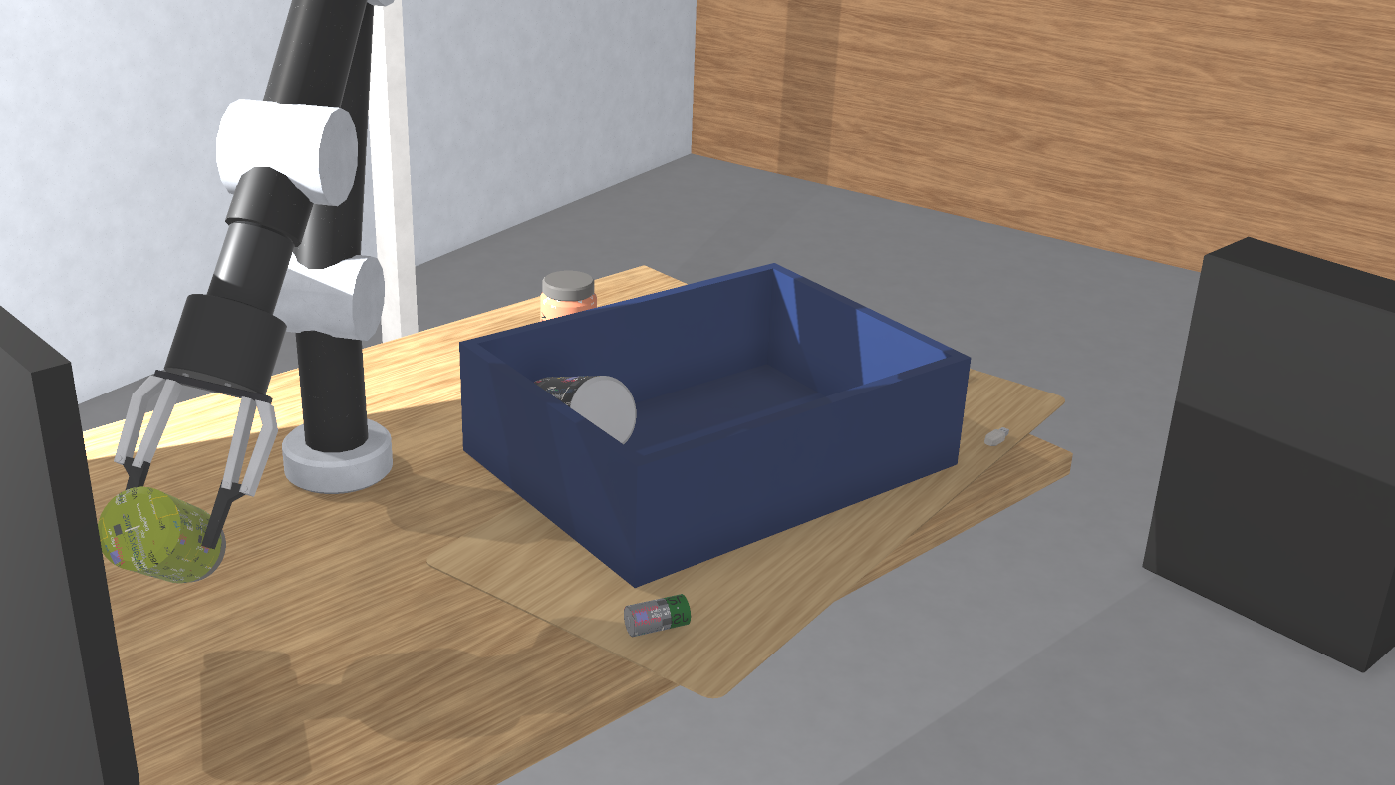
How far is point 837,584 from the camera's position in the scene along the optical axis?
1308mm

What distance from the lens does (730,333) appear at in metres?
1.654

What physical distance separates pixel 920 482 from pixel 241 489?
2.176 ft

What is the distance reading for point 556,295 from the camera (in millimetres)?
1592

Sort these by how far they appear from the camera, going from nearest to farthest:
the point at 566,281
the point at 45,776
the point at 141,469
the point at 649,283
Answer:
the point at 45,776
the point at 141,469
the point at 566,281
the point at 649,283

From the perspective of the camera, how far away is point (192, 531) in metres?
1.109

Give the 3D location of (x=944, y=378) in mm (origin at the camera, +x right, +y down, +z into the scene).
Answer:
(239, -14, 1447)

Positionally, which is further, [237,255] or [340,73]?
[340,73]

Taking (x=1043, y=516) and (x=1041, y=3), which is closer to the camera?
(x=1043, y=516)

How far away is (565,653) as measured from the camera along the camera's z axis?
120.7 centimetres

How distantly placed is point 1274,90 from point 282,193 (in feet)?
12.409

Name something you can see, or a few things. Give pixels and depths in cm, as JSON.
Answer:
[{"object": "jar", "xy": [158, 536], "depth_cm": 107.7}, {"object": "battery", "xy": [657, 615], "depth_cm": 122.0}]

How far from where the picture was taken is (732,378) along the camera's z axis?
167.1cm

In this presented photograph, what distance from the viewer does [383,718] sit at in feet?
3.688

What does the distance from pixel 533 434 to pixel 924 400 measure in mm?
378

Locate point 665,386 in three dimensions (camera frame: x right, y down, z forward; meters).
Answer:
(-0.035, -0.007, 1.623)

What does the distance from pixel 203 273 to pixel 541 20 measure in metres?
1.417

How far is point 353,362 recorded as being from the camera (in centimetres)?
139.3
